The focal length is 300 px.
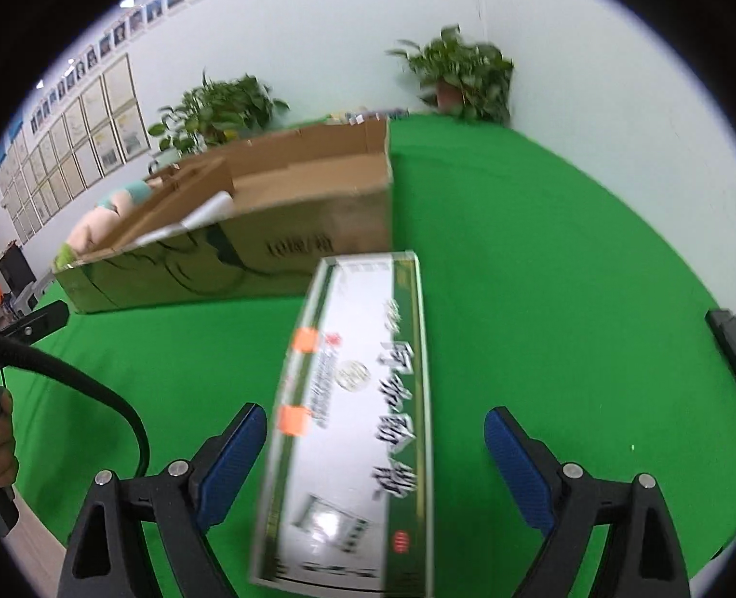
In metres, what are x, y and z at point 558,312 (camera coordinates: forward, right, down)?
(0.161, 0.121, 0.006)

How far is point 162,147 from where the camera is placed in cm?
77.6

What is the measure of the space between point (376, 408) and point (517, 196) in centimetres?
29.8

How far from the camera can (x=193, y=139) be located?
762mm

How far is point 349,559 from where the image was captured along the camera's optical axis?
63mm

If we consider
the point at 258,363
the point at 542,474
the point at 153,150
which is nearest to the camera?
the point at 542,474

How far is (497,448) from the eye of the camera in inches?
3.50

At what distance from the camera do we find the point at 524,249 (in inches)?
8.39

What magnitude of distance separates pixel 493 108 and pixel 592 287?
805 millimetres

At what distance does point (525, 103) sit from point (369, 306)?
2.671 feet

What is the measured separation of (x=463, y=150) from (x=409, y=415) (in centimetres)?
49.4

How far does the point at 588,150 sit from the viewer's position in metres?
0.379

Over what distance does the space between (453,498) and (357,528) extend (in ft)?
0.150

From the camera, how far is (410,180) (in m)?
0.338

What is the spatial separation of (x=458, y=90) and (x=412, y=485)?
993 millimetres

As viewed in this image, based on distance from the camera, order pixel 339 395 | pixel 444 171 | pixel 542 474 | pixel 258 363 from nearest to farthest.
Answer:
pixel 542 474 < pixel 339 395 < pixel 258 363 < pixel 444 171

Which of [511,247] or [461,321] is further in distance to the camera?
[511,247]

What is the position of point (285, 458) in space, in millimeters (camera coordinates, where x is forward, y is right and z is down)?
(90, -29, 55)

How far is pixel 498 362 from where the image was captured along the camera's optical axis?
141 millimetres

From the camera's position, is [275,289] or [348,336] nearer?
[348,336]

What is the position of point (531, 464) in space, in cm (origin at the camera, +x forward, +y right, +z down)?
(6.5, 4.7, 4.6)

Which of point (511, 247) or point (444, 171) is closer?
point (511, 247)

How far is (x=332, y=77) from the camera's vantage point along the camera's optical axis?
0.875 meters
